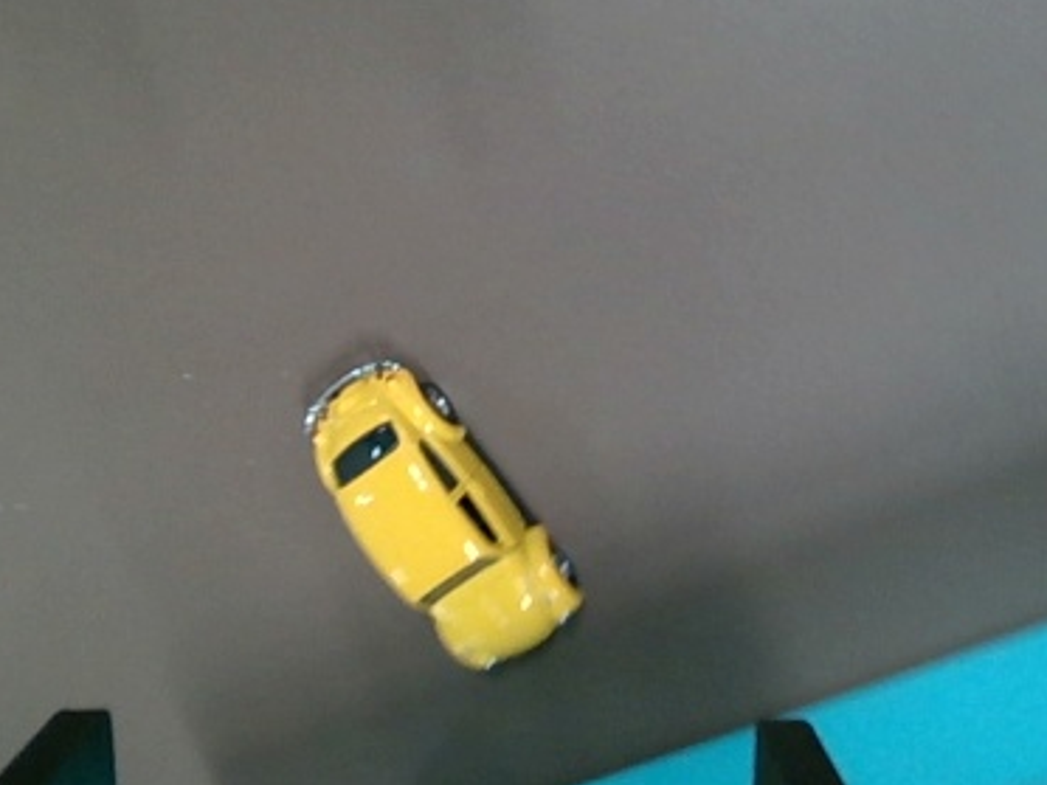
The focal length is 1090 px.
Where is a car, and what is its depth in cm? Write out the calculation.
Position in the image: (443, 513)
Endpoints: (336, 383), (534, 647)
Span in pixels = sqrt((534 - 336)^2 + (647 - 383)^2) = 330 px
Real span: about 10.9 cm
Depth = focal length * real span / span in pixels = 1090 * 10.9 / 330 = 36.0 cm
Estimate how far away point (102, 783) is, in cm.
14.7
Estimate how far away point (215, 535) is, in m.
0.393
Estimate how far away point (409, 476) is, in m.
0.343
